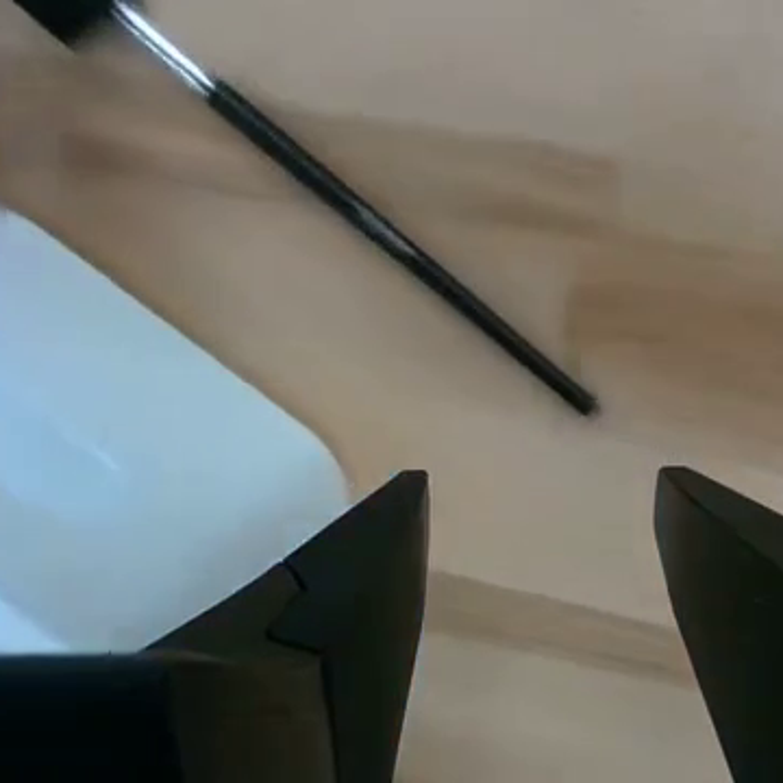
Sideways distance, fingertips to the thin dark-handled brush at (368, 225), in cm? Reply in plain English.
Close to 3.6 cm left.

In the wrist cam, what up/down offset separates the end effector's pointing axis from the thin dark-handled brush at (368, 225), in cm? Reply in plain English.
3.5 cm up in the tool frame.

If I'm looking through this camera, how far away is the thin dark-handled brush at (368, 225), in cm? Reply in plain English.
The camera is 14.9 cm from the thin dark-handled brush at (368, 225).

